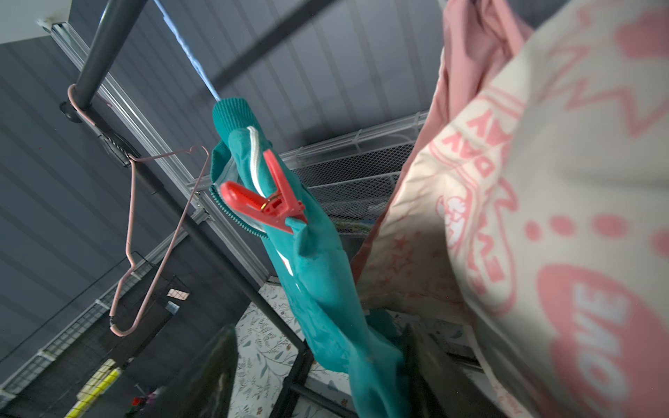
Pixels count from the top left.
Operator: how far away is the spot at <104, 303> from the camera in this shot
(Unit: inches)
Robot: 24.2
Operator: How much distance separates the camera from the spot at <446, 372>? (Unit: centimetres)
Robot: 6.5
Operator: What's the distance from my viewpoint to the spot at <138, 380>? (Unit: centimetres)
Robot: 67.9
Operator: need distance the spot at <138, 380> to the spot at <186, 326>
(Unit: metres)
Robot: 0.163
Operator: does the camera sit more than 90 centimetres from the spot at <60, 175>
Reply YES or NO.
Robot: NO
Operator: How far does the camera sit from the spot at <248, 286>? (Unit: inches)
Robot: 20.1
